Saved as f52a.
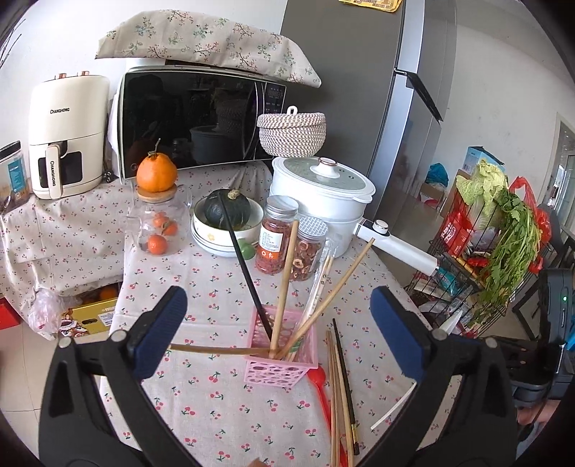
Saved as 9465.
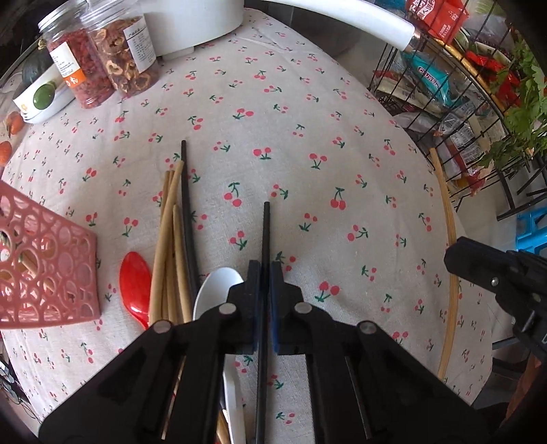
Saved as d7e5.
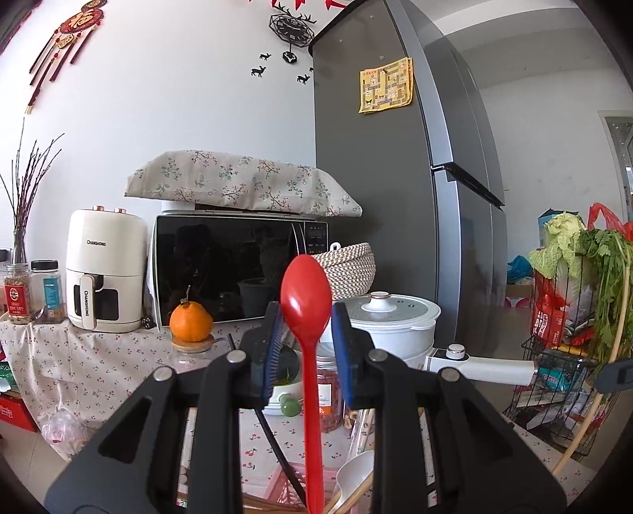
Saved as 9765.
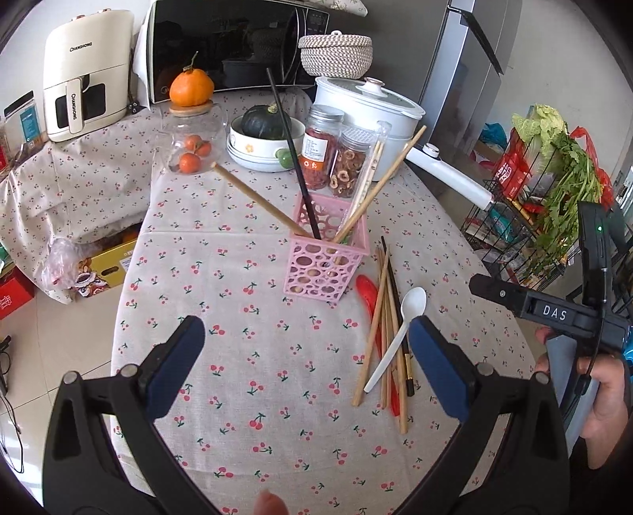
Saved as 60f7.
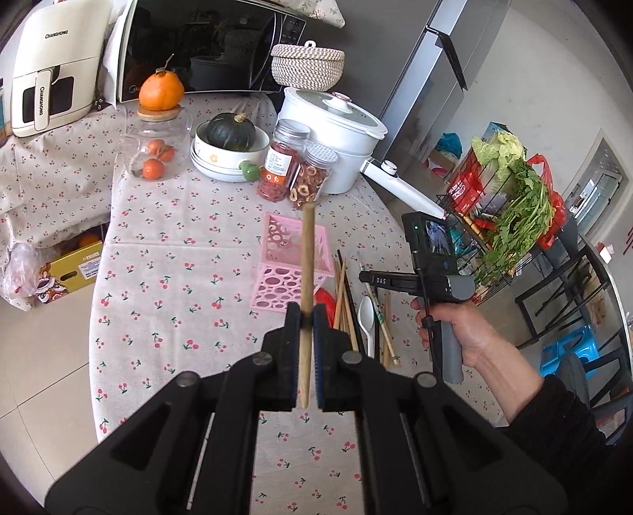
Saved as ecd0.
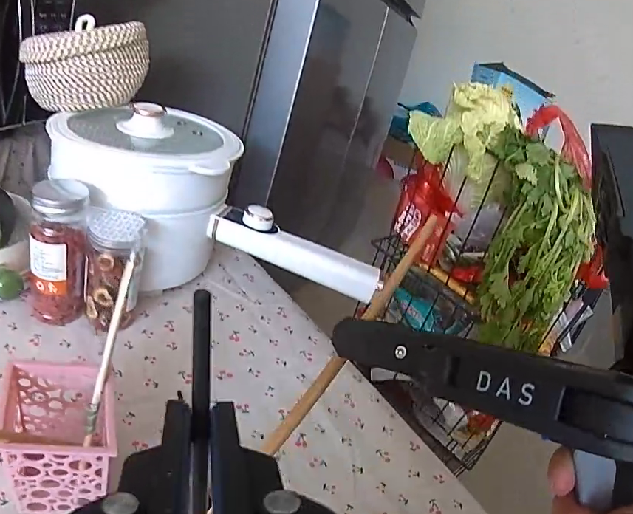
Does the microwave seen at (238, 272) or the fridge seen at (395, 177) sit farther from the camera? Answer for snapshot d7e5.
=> the fridge
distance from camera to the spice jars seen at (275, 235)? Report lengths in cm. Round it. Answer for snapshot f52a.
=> approx. 38 cm
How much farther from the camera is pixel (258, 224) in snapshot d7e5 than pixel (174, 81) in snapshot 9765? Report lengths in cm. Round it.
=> 27 cm
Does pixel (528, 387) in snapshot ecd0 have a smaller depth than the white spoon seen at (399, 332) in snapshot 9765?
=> yep
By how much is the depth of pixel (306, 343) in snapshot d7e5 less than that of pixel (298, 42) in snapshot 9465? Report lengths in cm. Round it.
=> 11 cm
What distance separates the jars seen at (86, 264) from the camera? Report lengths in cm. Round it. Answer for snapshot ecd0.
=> approx. 41 cm
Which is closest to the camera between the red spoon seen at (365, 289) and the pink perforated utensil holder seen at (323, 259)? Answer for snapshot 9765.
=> the pink perforated utensil holder
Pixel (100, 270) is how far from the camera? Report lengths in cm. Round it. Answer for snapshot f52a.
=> approx. 44 cm
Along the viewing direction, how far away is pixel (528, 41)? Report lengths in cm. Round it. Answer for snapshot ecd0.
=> approx. 236 cm
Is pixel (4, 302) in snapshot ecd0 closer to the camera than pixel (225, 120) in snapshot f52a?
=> yep
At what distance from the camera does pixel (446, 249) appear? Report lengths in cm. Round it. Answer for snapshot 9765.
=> approx. 39 cm
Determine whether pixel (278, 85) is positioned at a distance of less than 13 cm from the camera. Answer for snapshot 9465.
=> nope
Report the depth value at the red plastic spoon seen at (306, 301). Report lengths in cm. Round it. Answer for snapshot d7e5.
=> approx. 12 cm
